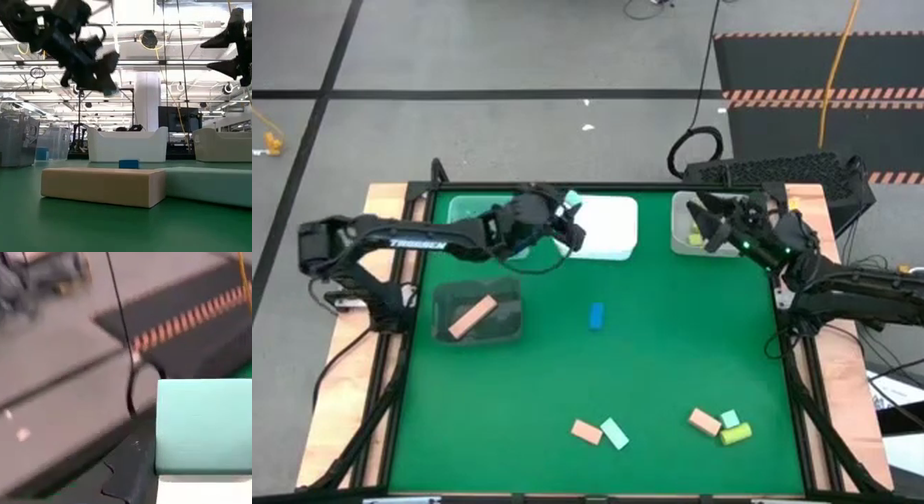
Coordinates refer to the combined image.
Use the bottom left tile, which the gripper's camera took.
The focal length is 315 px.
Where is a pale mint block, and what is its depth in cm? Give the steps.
Location: (208, 427)
Edges: (208, 379), (208, 475)
Size in pixels = 475 - 379 = 96 px
Real size ≈ 3.0 cm
Depth = focal length × real size / size in pixels = 315 × 3.0 / 96 = 9.8 cm
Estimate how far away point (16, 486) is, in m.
0.280
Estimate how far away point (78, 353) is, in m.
1.832
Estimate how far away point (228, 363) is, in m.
0.404
